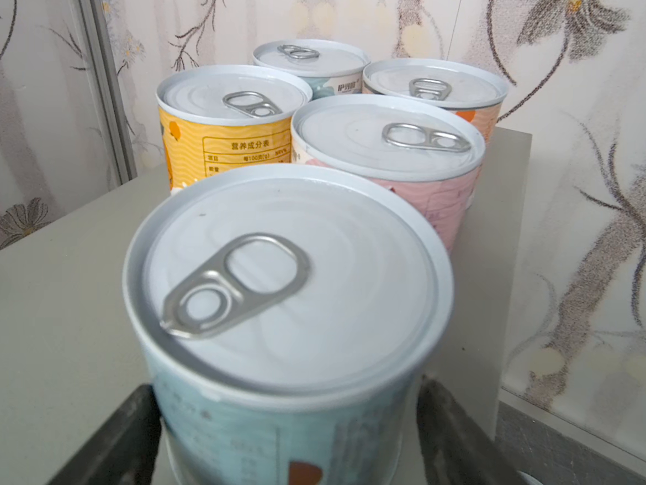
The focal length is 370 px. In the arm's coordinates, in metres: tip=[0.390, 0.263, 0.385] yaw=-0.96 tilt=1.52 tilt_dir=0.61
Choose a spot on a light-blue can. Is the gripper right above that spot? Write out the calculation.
Light-blue can: pixel (282, 335)
Going straight down, the gripper lands at: (283, 407)
Offset right in the picture ≈ -0.001 m
Offset up in the picture ≈ -0.007 m, after correcting for the viewing angle (in raw pixels, the point is above the landing spot)
Picture right, in the arm's axes = (cos(yaw), sin(yaw)) = (cos(-0.96), sin(-0.96)) = (0.574, -0.819)
Picture up, in the arm's axes = (-sin(yaw), cos(yaw)) = (0.819, 0.574)
Move = offset right * picture right + offset up * picture up = -0.001 * (0.574, -0.819) + (-0.007) * (0.819, 0.574) = (-0.006, -0.003) m
Goal = tip + move = (0.390, 0.263) + (-0.006, -0.003) = (0.384, 0.260) m
Distance to move = sqrt((-0.006)^2 + (-0.003)^2) = 0.007 m
Lined up (within 0.02 m)? 0.007 < 0.02, so yes
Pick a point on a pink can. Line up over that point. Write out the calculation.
Pink can: pixel (386, 151)
Going straight down, the gripper lands at: (283, 407)
Offset right in the picture ≈ 0.037 m
Offset up in the picture ≈ 0.070 m
Picture right, in the arm's axes = (cos(yaw), sin(yaw)) = (cos(-0.96), sin(-0.96)) = (0.574, -0.819)
Picture up, in the arm's axes = (-sin(yaw), cos(yaw)) = (0.819, 0.574)
Move = offset right * picture right + offset up * picture up = 0.037 * (0.574, -0.819) + 0.070 * (0.819, 0.574) = (0.079, 0.010) m
Goal = tip + move = (0.390, 0.263) + (0.079, 0.010) = (0.469, 0.273) m
Distance to move = sqrt(0.079^2 + 0.010^2) = 0.080 m
Lined up before moving (within 0.02 m)? 0.080 >= 0.02, so no
